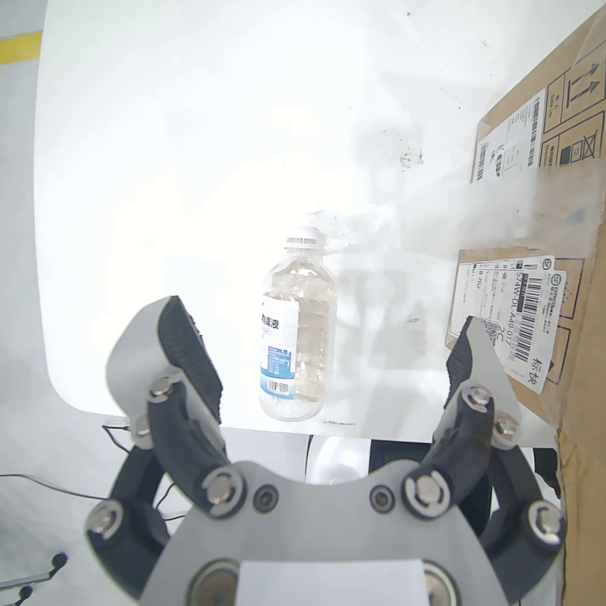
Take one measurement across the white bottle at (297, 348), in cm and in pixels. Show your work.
Actual span ≈ 18.9 cm
Edges: (296, 420), (300, 226)
Span in pixels = √((300 - 296)² + (420 - 226)²) = 194 px
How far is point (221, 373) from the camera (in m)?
0.314
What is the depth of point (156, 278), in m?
0.299
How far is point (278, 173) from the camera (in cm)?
27.9
